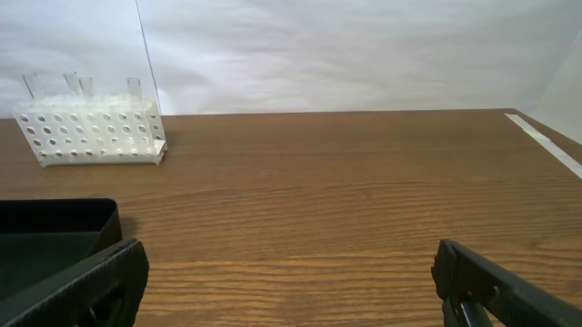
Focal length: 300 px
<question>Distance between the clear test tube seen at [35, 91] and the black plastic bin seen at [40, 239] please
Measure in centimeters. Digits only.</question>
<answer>39.9</answer>
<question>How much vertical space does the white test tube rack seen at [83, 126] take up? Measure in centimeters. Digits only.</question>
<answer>9.2</answer>
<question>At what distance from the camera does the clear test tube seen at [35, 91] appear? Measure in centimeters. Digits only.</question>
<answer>57.1</answer>
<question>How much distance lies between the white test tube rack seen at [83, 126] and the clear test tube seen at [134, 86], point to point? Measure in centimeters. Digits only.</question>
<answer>17.2</answer>
